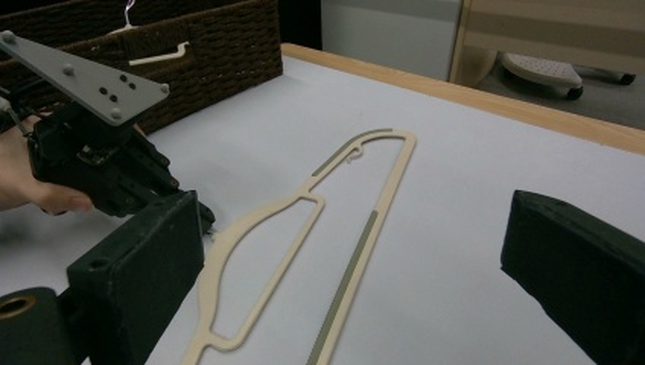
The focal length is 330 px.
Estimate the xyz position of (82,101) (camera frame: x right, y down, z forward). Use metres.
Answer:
(-0.149, -0.051, 0.205)

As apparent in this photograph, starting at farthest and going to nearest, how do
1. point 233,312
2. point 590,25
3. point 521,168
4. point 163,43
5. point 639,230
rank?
1. point 590,25
2. point 163,43
3. point 521,168
4. point 639,230
5. point 233,312

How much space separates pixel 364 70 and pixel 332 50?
126.8 centimetres

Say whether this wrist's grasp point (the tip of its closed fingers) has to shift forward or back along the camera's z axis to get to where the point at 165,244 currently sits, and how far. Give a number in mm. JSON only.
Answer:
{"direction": "back", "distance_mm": 39}

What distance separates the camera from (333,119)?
426 millimetres

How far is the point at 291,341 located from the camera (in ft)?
0.706

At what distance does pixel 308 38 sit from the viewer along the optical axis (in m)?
1.577

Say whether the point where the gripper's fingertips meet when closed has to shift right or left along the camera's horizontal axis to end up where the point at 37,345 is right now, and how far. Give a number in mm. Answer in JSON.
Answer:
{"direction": "left", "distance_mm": 49}

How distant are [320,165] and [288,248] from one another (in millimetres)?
113

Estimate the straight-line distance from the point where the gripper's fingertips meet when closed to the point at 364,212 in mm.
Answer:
190

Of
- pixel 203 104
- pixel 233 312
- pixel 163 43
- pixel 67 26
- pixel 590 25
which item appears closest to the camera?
pixel 233 312

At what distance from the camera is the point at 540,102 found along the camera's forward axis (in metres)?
1.585

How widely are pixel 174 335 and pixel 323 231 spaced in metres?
0.134

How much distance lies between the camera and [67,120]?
0.231m

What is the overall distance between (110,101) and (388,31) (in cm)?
151.4

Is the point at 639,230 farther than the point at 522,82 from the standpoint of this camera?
No

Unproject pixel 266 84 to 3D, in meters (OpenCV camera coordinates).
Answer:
(-0.086, -0.154, 0.519)

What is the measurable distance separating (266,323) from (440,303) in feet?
0.395

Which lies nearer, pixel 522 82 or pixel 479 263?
pixel 479 263

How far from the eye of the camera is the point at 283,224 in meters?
0.294

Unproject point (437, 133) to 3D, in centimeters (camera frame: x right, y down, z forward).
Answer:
(13.5, -5.7, 38.5)

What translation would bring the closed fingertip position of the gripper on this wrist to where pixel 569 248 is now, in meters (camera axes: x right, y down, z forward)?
(0.045, 0.008, -0.041)

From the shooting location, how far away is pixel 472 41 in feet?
4.508

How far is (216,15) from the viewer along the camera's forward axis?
16.63 inches

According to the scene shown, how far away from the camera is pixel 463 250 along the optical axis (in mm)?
260

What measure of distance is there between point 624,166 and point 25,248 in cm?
56.4

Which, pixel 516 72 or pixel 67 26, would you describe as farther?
pixel 516 72
